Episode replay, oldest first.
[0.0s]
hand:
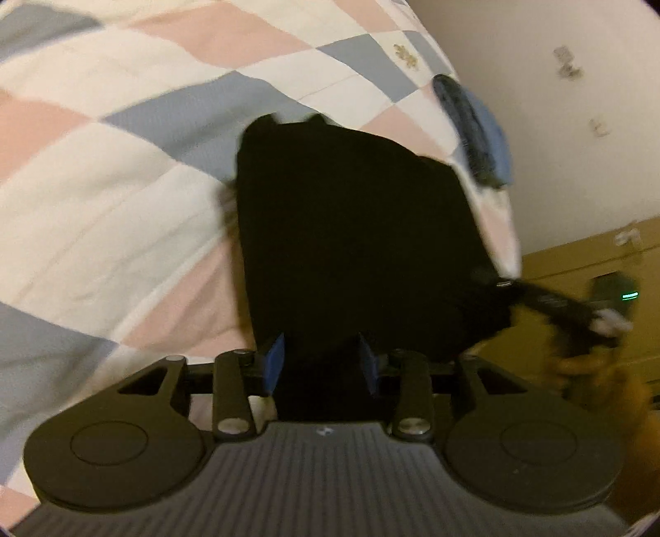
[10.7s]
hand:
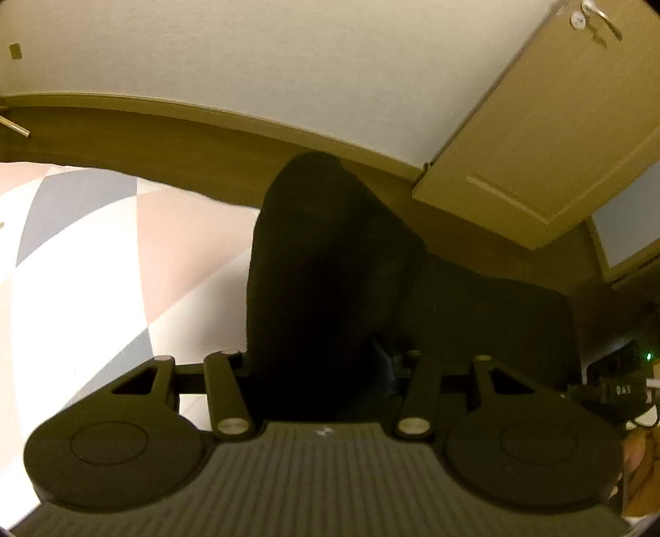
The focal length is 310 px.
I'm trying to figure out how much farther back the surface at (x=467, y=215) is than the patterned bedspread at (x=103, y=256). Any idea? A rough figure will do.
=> Close to 959 mm.
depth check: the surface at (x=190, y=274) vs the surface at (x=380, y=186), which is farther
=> The surface at (x=380, y=186) is further.
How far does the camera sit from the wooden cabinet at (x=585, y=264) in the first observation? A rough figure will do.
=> Roughly 1022 mm.
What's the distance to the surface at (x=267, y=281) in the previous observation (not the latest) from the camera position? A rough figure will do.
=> About 166 mm.
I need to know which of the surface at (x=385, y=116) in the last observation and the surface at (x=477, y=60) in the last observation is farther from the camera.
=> The surface at (x=385, y=116) in the last observation, I'd say.
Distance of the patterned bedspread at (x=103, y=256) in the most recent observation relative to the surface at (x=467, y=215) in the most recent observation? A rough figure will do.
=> roughly 1250 mm
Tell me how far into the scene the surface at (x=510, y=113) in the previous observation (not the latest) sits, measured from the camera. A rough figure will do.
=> Approximately 1201 mm.
